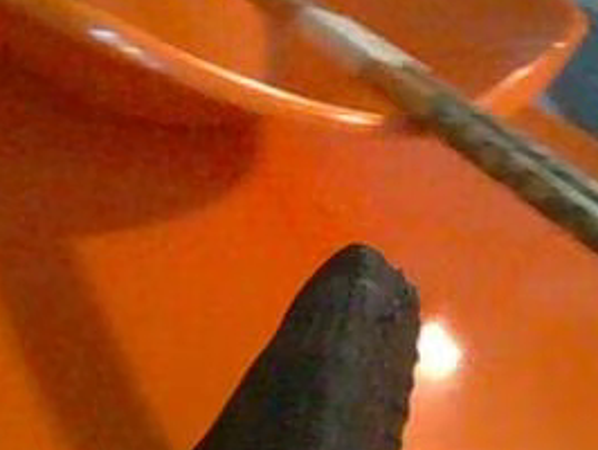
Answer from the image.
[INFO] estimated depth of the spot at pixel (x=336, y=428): 6.9 cm
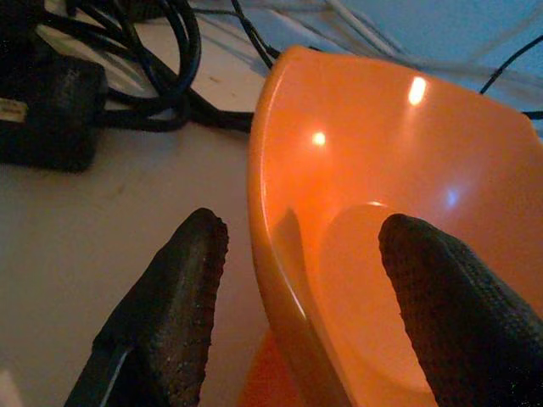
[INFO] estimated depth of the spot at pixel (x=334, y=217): 15.4 cm
